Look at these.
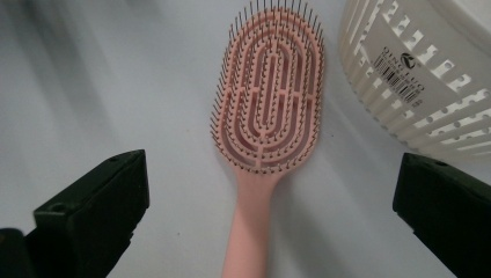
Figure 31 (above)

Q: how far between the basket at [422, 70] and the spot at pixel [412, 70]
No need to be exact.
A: Somewhere around 5 millimeters.
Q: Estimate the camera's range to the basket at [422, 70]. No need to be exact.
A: The camera is 107 millimeters from the basket at [422, 70].
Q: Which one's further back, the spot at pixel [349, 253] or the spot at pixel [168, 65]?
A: It would be the spot at pixel [168, 65].
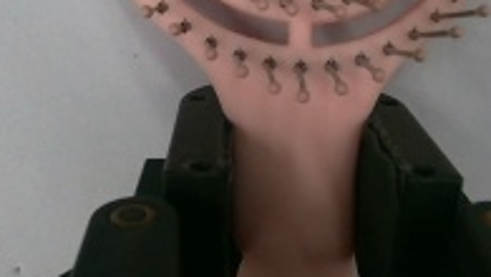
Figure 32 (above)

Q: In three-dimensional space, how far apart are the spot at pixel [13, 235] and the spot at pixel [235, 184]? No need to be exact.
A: Straight line: 57 millimeters.
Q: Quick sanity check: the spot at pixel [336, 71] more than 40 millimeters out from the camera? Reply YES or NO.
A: YES
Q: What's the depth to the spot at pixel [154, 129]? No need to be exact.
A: Approximately 108 millimeters.
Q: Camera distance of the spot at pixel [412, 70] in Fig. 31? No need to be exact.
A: 112 millimeters, roughly.
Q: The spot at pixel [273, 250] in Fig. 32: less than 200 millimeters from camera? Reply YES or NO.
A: YES
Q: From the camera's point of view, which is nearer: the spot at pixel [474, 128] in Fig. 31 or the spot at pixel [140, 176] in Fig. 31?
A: The closer one is the spot at pixel [140, 176] in Fig. 31.
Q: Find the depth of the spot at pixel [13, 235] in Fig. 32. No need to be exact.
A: Its depth is about 113 millimeters.
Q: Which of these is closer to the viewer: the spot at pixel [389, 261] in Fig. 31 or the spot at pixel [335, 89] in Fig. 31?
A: It's the spot at pixel [389, 261] in Fig. 31.
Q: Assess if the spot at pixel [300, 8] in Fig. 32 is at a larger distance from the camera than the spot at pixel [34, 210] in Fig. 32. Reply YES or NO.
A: NO
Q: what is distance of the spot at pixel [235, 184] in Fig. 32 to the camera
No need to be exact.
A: It's roughly 81 millimeters from the lens.
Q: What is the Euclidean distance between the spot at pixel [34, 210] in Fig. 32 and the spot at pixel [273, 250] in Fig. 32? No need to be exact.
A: It comes to 55 millimeters.
